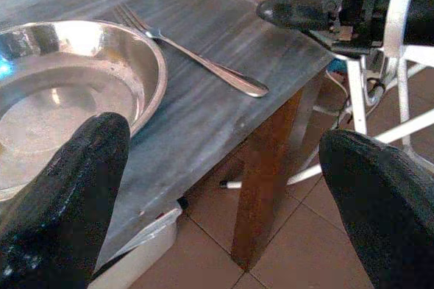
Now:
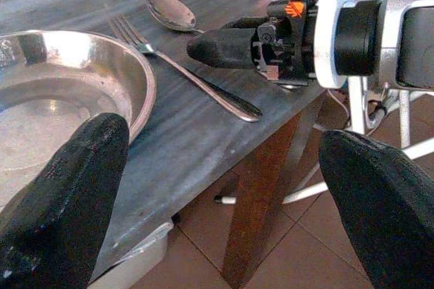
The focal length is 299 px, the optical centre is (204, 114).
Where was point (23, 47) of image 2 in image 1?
[36, 37]
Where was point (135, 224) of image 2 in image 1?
[158, 194]
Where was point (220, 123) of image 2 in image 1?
[228, 99]
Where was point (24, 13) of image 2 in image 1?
[27, 7]
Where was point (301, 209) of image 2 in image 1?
[306, 189]
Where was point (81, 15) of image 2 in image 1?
[83, 6]
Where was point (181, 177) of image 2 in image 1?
[196, 150]
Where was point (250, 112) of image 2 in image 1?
[257, 87]
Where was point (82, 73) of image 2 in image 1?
[92, 60]
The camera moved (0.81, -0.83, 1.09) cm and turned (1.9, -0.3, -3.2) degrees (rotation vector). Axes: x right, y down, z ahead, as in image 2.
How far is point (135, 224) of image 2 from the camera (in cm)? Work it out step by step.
In image 1: (158, 194)
Lens distortion: small
Without the rotation = (158, 194) rotated by (-1.9, 0.3, 3.2) degrees = (154, 202)
Disparity in y = 202 - 224 = -22 px
Pixels from centre = 202 - 114 = 88 px
Depth = (focal length * move down - pixels from centre * move ahead) / disparity = (299 * (-0.83) - 88 * 1.09) / (-22) = (-248.17 - 95.92) / (-22) = -344.09 / (-22) = 15.6 cm
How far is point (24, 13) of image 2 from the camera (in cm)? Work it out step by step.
In image 1: (27, 7)
Lens distortion: small
Without the rotation = (27, 7) rotated by (-1.9, 0.3, 3.2) degrees = (37, 9)
Disparity in x = 37 - 24 = 13 px
Pixels from centre = 37 - 204 = -167 px
Depth = (focal length * move right - pixels from centre * move ahead) / disparity = (299 * 0.81 - (-167) * 1.09) / 13 = (242.19 - (-182.03)) / 13 = 424.22 / 13 = 32.6 cm
